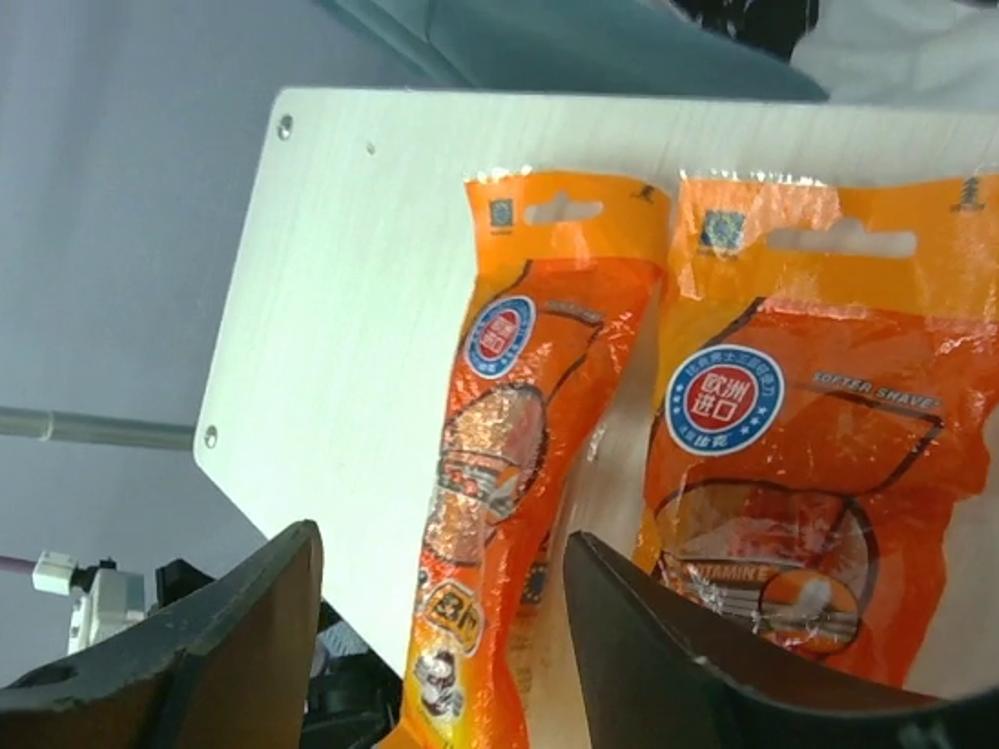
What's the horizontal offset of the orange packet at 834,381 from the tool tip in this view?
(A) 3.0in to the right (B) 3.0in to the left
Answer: (A) 3.0in to the right
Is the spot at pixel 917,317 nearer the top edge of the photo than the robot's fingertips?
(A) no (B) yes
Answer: (B) yes
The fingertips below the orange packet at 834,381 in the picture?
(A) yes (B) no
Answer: (A) yes
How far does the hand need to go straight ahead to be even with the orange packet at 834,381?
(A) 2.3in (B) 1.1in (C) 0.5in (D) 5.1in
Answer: (C) 0.5in
